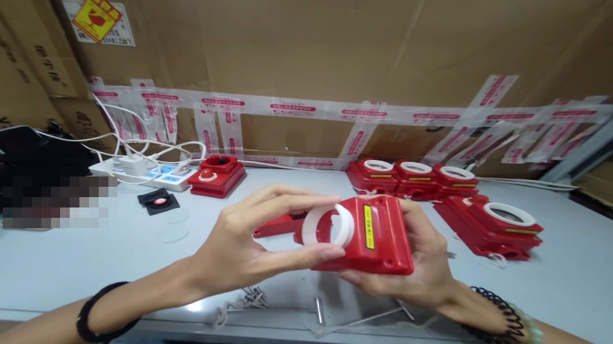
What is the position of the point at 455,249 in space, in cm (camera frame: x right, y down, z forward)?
(21.1, 14.9, 35.3)

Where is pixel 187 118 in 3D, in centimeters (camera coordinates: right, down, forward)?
(-24.7, -14.6, 41.9)

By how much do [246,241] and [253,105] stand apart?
350mm

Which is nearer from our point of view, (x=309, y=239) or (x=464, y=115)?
(x=309, y=239)

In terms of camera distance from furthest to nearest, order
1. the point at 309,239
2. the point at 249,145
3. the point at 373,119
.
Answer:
the point at 249,145, the point at 373,119, the point at 309,239

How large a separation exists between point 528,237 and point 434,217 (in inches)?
4.32

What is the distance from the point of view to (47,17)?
0.282 m

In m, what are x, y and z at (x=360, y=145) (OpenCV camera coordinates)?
(0.109, -0.076, 0.489)

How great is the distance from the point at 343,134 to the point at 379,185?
15.2cm

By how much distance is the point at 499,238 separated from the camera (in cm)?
33.9

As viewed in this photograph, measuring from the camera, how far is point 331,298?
0.803 feet

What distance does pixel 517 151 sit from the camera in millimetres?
535

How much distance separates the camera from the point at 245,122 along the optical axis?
42.7 cm

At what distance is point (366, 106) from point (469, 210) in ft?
0.911

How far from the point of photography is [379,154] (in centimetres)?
53.6

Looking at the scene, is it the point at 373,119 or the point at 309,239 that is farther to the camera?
the point at 373,119

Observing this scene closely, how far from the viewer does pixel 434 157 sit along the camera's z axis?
0.541 meters

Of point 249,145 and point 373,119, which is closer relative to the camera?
point 373,119

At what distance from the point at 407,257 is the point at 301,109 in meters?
0.354

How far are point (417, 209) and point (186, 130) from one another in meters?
0.459

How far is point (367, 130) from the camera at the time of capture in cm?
45.4

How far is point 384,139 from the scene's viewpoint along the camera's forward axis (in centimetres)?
48.4

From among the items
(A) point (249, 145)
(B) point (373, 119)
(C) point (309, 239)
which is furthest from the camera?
(A) point (249, 145)
